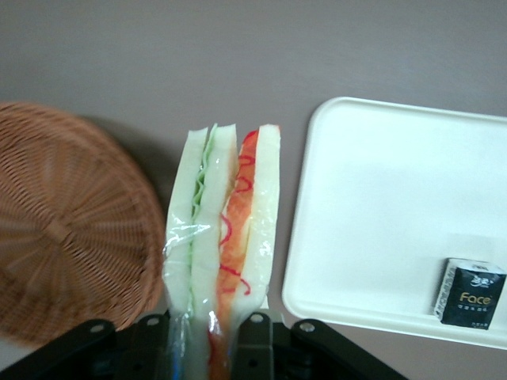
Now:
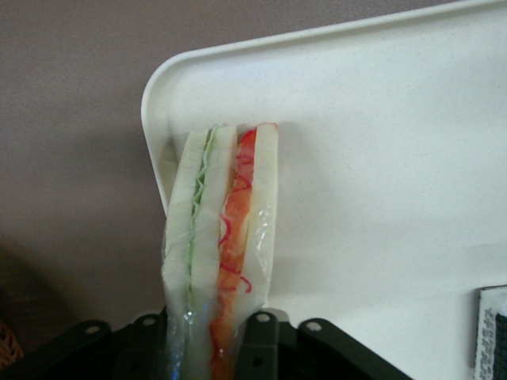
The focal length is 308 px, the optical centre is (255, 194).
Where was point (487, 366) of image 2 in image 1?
[444, 304]
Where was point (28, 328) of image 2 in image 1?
hidden
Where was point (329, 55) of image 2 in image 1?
[415, 118]
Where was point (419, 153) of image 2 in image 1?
[442, 179]
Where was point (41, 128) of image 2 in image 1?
[244, 106]
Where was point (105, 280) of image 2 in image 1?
hidden
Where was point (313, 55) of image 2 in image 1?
[407, 116]
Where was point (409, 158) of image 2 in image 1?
[436, 180]
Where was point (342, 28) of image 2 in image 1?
[425, 108]
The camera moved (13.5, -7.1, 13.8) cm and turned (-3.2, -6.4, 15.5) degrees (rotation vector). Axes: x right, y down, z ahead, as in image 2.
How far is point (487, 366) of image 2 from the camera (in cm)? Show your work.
Match in image 1: (444, 304)
Lens distortion: small
With the camera's turn undone = (444, 304) rotated by (3.2, 6.4, -15.5) degrees = (514, 231)
Shift in y = 231 - 366 = -135 px
Pixels from centre = 231 - 194 = 37 px
Depth = (focal length × move down - pixels from centre × move ahead) / shift = (308 × (-7.1) - 37 × 13.8) / (-135) = (-2186.8 - 510.6) / (-135) = -2697.4 / (-135) = 20.0 cm
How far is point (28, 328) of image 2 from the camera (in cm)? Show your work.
Match in image 1: hidden, so can't triangulate
Depth ≈ 25.1 cm
